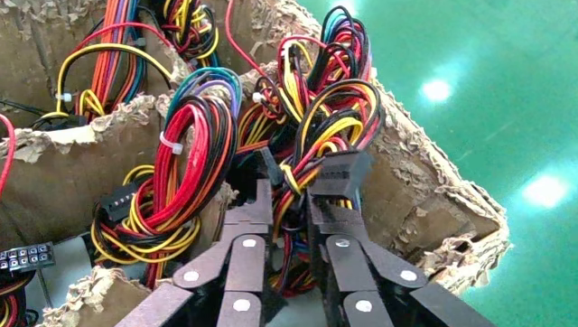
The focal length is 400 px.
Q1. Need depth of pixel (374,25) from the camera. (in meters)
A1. Roughly 1.972 m.

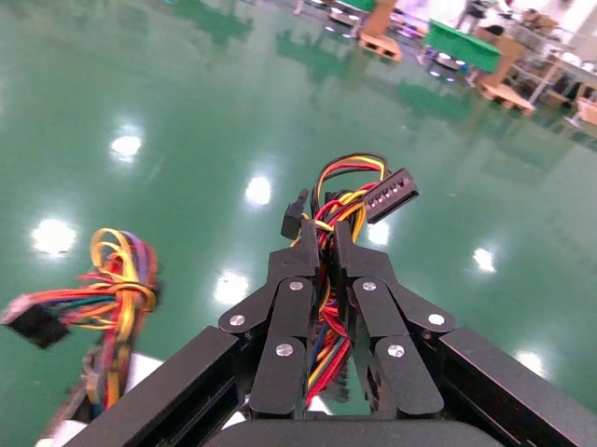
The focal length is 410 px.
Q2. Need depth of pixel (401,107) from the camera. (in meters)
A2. Roughly 3.808 m.

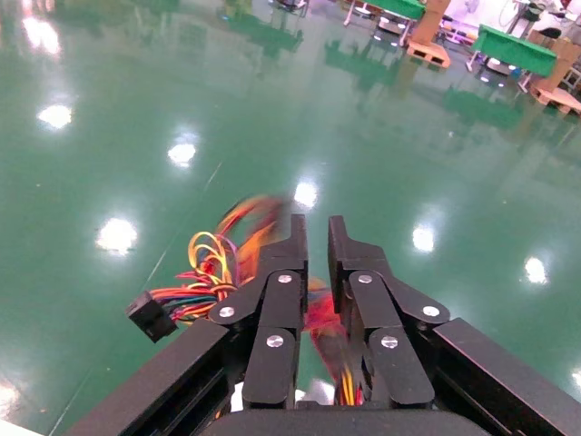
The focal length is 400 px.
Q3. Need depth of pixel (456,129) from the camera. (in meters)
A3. Roughly 3.423 m.

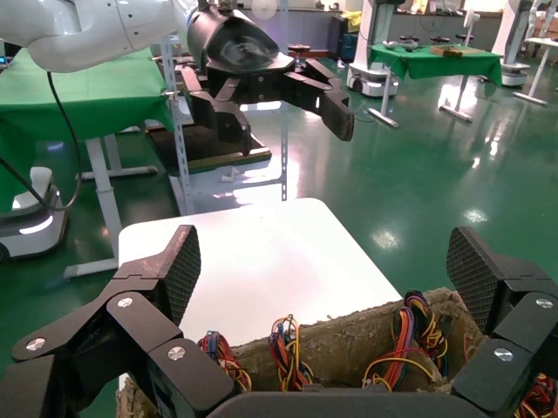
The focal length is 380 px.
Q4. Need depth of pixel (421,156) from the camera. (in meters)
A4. Roughly 2.783 m.

